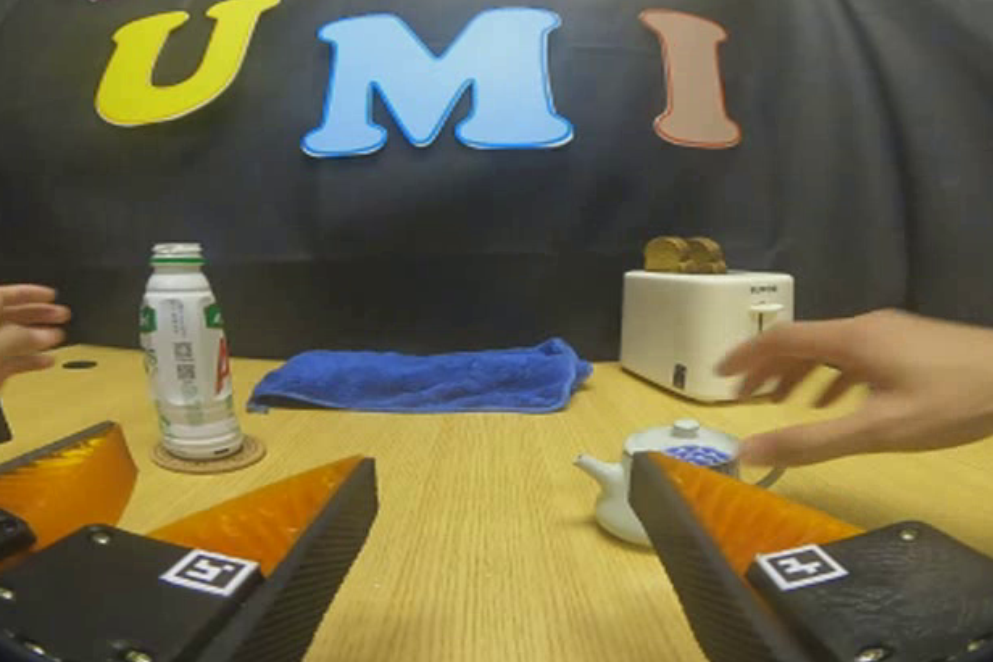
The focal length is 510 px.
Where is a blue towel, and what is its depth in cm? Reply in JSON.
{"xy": [349, 380], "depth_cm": 52.6}
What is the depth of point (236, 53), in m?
0.693
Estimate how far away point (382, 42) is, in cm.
69.5
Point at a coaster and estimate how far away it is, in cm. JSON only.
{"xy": [249, 456], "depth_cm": 35.7}
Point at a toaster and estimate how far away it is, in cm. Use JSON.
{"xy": [693, 316], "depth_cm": 49.1}
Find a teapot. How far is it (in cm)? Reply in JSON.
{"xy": [685, 440], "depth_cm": 23.8}
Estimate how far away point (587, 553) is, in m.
0.238
